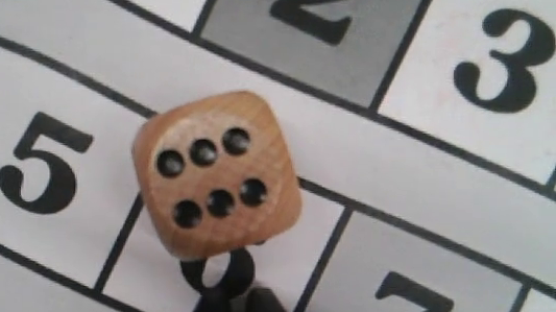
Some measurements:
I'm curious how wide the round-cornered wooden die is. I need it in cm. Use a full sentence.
In reality, the round-cornered wooden die is 3 cm wide.
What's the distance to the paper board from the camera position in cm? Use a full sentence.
From where the picture was taken, the paper board is about 13 cm away.
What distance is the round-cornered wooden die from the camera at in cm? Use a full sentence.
Seen from the camera, the round-cornered wooden die lies at a depth of 10 cm.
